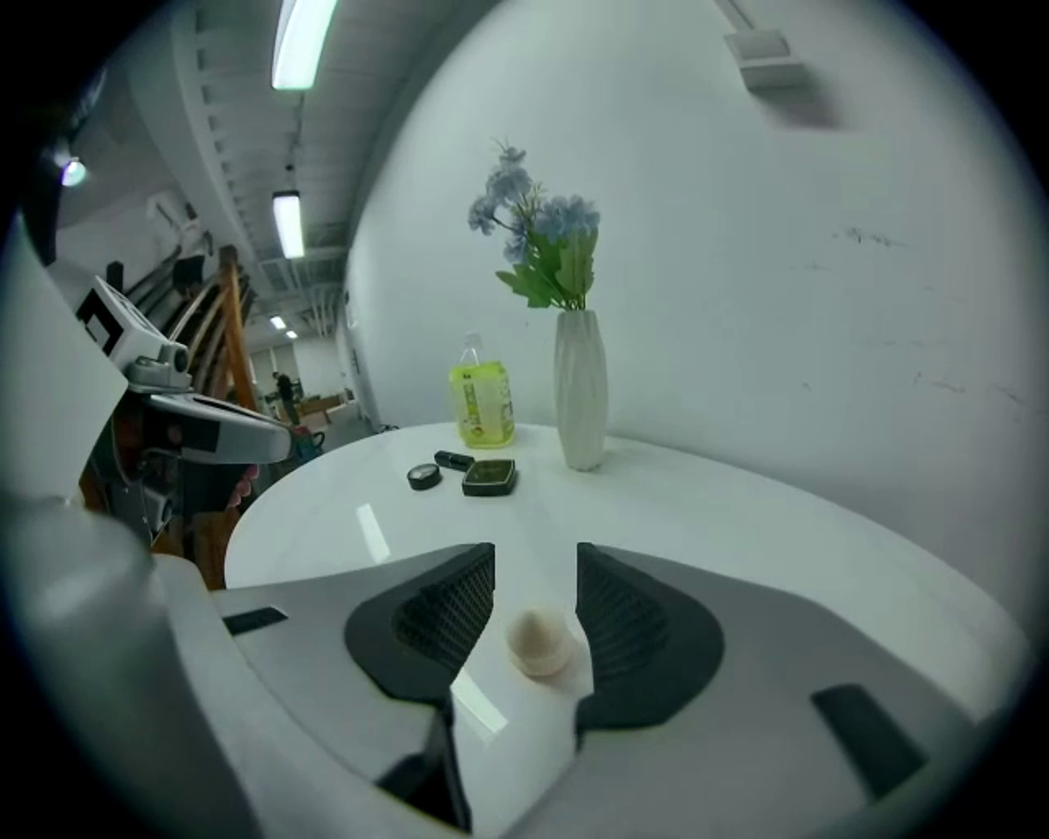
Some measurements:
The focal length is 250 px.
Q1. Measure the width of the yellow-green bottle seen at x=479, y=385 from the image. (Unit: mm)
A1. It's about 105mm across.

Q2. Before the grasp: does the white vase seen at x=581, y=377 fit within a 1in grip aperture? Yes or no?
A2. no

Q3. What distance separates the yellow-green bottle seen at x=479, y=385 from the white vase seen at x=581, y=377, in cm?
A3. Close to 18.6cm.

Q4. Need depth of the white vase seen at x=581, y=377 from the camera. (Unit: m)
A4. It's 0.292m away.

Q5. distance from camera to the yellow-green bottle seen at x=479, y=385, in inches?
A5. Maybe 16.0in.

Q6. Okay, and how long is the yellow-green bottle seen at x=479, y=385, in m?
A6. It measures roughly 0.203m.

